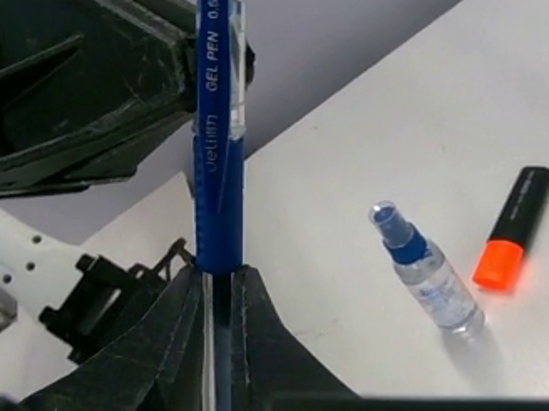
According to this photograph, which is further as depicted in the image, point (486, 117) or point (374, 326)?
point (486, 117)

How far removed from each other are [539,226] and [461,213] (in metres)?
0.064

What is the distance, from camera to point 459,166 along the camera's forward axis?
55.6 cm

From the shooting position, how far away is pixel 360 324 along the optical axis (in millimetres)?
511

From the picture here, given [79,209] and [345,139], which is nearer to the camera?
[345,139]

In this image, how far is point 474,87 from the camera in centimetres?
60.6

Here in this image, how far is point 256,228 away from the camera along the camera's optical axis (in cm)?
65.4

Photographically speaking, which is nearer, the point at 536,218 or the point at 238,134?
the point at 238,134

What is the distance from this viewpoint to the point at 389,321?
49.8 centimetres

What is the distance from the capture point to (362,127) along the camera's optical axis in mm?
661

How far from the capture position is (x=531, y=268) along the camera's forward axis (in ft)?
1.513

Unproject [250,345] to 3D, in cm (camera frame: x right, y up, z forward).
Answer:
(-0.4, -2.0, 9.6)

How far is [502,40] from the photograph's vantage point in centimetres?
62.6

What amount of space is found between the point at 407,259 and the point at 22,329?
1.799 feet

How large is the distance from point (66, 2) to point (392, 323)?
0.398 metres

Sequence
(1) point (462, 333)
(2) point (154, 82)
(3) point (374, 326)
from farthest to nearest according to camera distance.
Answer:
1. (3) point (374, 326)
2. (1) point (462, 333)
3. (2) point (154, 82)

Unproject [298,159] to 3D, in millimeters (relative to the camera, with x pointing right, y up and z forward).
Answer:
(25, 48, 687)

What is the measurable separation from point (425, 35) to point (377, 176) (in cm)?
19.2

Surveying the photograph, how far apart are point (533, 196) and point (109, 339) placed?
319mm

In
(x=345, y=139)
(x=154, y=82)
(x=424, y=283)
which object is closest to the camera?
(x=154, y=82)

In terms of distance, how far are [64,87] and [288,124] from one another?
640mm

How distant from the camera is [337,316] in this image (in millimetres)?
530

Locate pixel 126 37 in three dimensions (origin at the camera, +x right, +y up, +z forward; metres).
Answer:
(-0.031, 0.035, 0.134)
